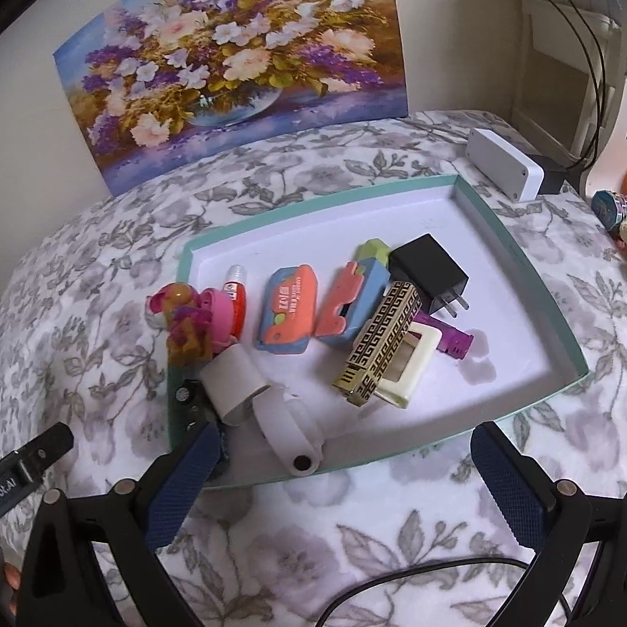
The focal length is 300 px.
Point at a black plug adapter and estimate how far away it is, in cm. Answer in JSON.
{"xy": [420, 262], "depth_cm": 21.7}
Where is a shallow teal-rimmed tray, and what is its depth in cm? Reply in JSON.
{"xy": [524, 356], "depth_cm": 20.1}
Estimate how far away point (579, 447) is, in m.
0.162
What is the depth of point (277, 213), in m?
0.271
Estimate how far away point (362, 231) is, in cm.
27.8
